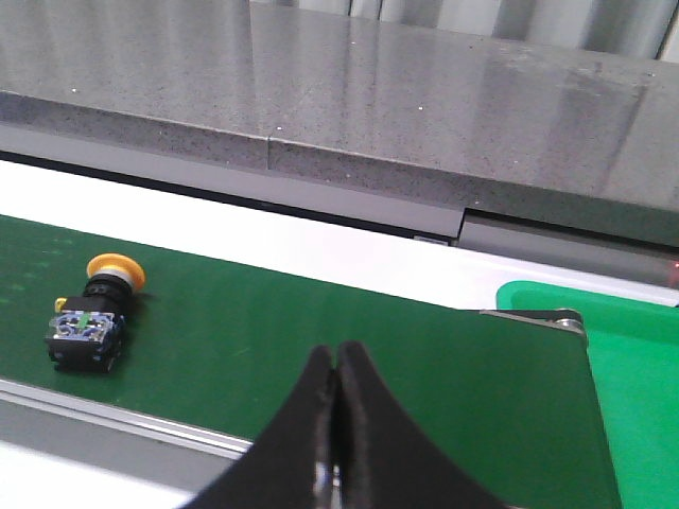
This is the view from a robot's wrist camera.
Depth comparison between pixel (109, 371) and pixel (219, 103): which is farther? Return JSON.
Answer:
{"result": "pixel (219, 103)"}
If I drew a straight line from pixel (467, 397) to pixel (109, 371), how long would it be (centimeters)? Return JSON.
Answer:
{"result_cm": 22.2}
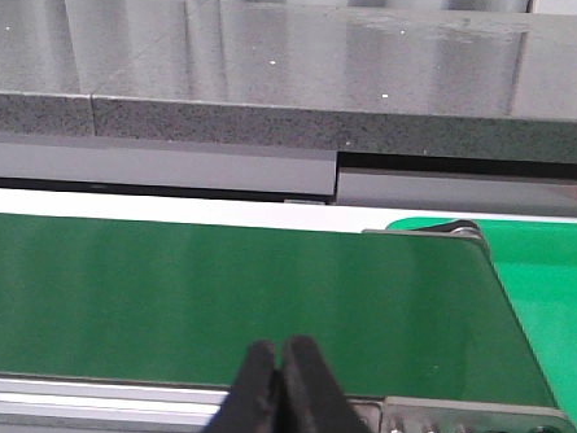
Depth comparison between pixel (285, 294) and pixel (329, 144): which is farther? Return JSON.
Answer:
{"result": "pixel (329, 144)"}
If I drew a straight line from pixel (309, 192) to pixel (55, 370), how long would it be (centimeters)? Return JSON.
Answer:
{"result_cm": 35.6}
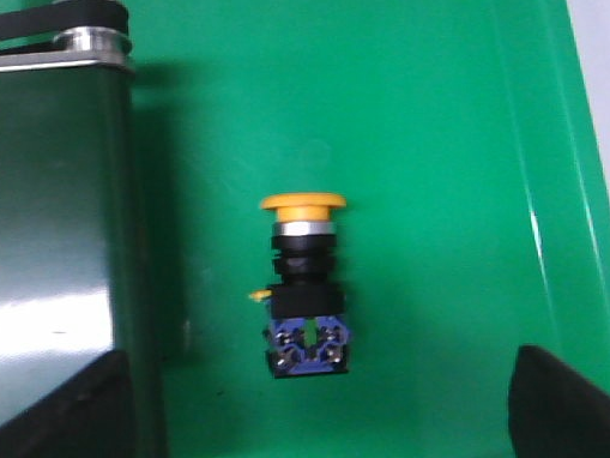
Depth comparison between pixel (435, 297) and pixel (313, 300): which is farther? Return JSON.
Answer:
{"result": "pixel (435, 297)"}
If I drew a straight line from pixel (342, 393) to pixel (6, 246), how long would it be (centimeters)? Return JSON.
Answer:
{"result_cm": 15.8}
